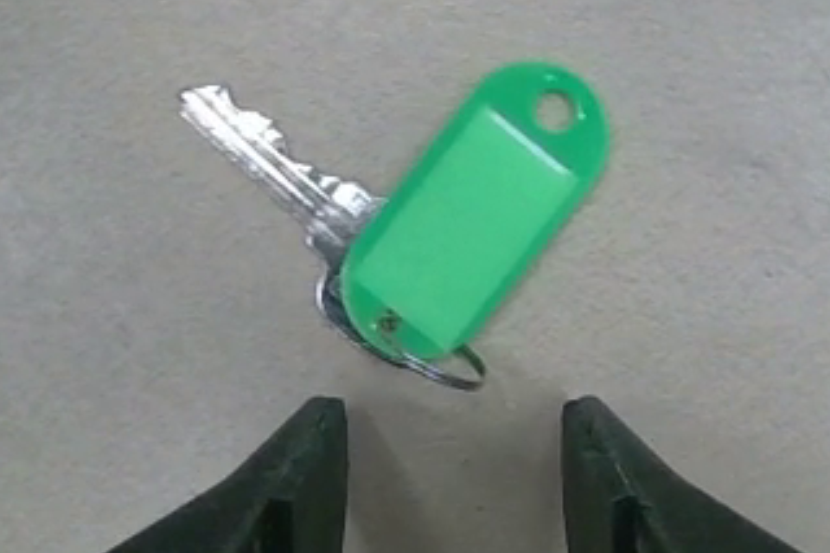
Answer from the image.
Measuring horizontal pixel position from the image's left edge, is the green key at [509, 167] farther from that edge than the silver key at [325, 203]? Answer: yes
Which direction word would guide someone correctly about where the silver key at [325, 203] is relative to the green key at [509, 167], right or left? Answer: left
